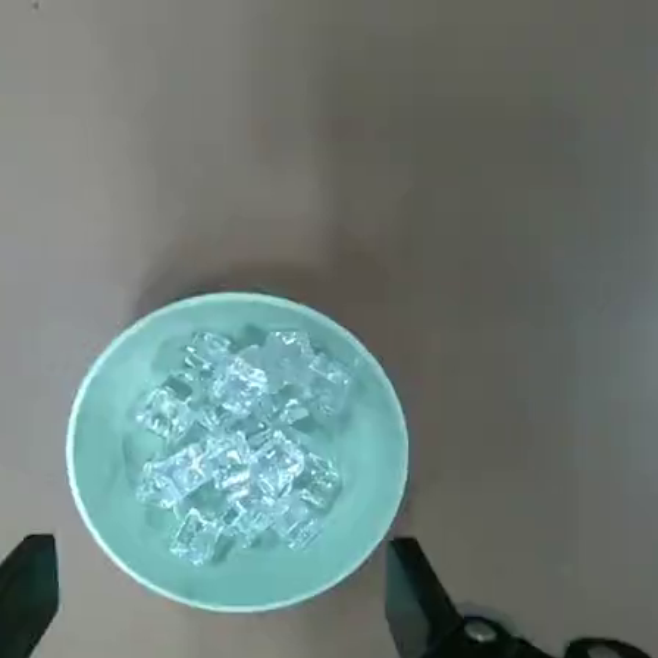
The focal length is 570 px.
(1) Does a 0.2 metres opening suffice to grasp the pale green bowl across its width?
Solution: Yes
